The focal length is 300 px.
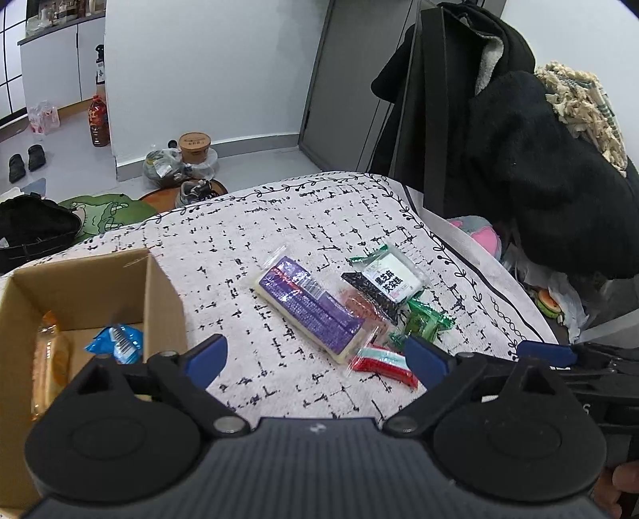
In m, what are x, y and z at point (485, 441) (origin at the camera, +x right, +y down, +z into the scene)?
(0.036, 0.037, 0.048)

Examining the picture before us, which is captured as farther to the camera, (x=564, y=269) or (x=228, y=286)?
(x=564, y=269)

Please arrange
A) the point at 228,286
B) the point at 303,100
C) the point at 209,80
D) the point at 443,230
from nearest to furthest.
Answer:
the point at 228,286 → the point at 443,230 → the point at 209,80 → the point at 303,100

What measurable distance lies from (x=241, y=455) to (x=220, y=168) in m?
1.339

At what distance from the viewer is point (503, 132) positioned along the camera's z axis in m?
0.325

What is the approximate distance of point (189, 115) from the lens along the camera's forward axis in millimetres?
1066

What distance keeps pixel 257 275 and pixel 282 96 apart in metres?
1.215

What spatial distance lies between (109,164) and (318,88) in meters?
1.058

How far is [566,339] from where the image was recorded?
0.370m

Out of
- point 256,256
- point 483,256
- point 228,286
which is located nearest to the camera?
point 228,286

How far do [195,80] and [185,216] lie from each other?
978mm

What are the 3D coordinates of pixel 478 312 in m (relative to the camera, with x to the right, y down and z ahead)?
(0.189, 0.054, 0.310)

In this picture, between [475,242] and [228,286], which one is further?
[475,242]

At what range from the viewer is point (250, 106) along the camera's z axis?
1.186 meters

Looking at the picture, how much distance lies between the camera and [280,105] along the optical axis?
1256mm

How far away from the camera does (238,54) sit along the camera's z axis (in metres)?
0.961

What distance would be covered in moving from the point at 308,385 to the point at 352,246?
18.5 centimetres

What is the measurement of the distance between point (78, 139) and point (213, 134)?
37.01 inches

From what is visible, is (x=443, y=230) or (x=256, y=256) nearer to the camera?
(x=256, y=256)

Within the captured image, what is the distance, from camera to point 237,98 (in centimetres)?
112.3

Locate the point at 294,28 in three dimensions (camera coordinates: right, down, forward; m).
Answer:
(-0.095, -1.014, 0.969)

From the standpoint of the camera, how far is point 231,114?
45.96 inches

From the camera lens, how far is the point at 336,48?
1.025 meters
